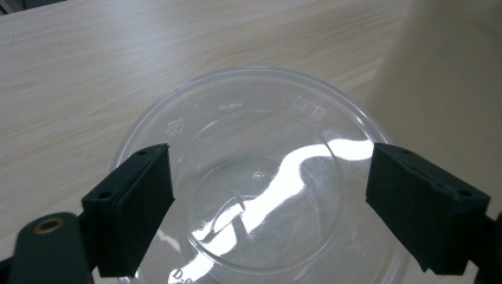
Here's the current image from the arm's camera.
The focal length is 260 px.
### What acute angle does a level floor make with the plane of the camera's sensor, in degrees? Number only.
30

